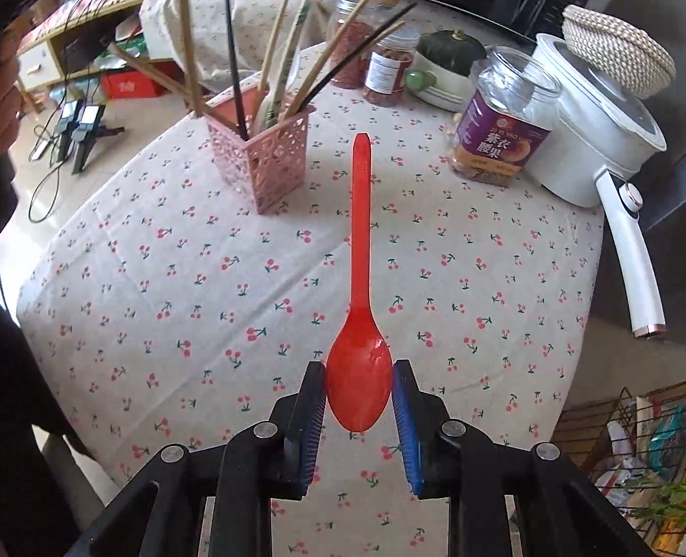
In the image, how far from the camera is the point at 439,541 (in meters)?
0.191

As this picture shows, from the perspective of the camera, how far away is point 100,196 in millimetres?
298

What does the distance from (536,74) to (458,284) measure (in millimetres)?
252

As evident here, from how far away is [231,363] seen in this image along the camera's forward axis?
247 mm

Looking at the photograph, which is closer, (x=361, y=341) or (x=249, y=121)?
(x=361, y=341)

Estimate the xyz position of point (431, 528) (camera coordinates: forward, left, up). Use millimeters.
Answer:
(198, -72, -214)

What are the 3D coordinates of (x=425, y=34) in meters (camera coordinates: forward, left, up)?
(0.367, -0.120, 0.381)

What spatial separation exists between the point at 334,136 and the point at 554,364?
371mm

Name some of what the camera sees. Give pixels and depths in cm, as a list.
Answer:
- white electric pot (598, 146): 25.6 cm
- labelled jar (502, 131): 28.0 cm
- pink utensil basket (272, 162): 26.2 cm
- red plastic spoon (361, 289): 14.1 cm
- cherry-print tablecloth (205, 289): 27.1 cm

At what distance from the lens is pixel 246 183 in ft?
0.901

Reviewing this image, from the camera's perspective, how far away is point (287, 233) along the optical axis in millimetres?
303

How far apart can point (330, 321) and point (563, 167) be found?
0.351m

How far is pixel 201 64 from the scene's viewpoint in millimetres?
578

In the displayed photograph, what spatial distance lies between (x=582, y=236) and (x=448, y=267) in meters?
0.243

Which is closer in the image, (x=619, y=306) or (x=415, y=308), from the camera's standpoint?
(x=415, y=308)

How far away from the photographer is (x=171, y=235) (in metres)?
0.289

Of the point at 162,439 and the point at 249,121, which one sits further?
the point at 249,121

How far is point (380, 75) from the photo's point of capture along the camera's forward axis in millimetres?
349
